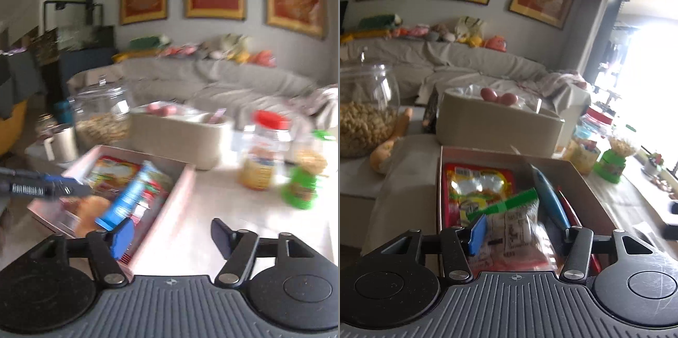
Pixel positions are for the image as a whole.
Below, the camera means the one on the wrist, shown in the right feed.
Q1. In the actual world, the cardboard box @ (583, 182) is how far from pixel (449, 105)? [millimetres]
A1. About 248 millimeters.

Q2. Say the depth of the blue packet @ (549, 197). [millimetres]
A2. 224 millimeters from the camera.

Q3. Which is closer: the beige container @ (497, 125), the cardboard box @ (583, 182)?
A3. I'd say the cardboard box.

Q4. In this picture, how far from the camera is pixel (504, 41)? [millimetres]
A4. Around 1756 millimeters.

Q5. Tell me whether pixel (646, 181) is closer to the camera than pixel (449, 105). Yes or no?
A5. no

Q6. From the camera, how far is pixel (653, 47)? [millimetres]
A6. Maybe 1974 millimeters.

